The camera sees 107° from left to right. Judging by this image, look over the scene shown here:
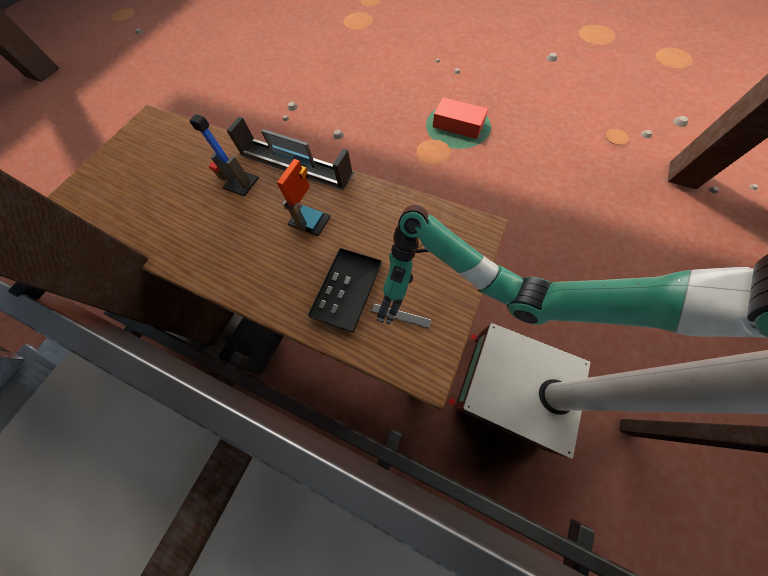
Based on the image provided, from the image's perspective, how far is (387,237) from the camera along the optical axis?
118.1cm

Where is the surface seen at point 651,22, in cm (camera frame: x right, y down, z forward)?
(274.2, -272.2, 294.5)

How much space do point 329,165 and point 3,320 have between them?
2568 millimetres

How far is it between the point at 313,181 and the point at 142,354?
3.081ft

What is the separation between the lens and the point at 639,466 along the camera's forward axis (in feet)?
4.901

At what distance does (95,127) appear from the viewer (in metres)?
2.691

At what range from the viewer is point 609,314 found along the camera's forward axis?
1.850 feet

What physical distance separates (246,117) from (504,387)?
9.988 feet

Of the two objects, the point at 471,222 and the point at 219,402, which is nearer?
the point at 219,402

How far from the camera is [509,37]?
295.1 cm

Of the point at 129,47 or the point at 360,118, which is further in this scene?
the point at 129,47

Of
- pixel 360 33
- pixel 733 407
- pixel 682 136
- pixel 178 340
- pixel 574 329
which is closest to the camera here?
pixel 733 407

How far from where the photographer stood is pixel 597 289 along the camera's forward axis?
1.914 ft

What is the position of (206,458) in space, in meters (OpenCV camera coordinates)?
(-0.622, 0.597, 1.006)

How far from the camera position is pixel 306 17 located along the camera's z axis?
3.256 meters

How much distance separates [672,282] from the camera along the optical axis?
1.596 ft

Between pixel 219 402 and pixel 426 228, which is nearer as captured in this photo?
pixel 426 228

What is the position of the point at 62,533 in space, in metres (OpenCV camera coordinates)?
(-1.053, 0.804, 0.941)

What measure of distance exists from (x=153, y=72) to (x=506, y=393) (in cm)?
435.6

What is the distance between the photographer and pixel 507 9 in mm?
3146

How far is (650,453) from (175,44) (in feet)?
17.668

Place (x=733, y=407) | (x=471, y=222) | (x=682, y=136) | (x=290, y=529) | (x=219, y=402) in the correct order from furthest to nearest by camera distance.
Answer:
(x=682, y=136) > (x=471, y=222) > (x=290, y=529) > (x=219, y=402) > (x=733, y=407)

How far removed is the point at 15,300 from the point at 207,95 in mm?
2677
